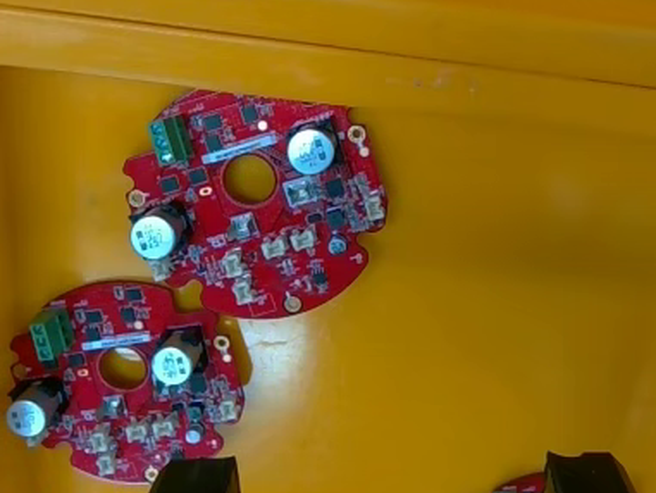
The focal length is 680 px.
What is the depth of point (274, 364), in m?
0.28
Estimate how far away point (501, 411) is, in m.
0.30
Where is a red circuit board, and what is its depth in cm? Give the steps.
Position in the image: (248, 261)
Edge pixels: (129, 195), (382, 218)
Apparent span = sqrt((382 - 129)**2 + (218 - 195)**2) = 254 px
Physical span ~ 9.4 cm
Distance = focal length * physical span / apparent span = 680 * 9.4 / 254 = 25.2 cm
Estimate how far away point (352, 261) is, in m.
0.25
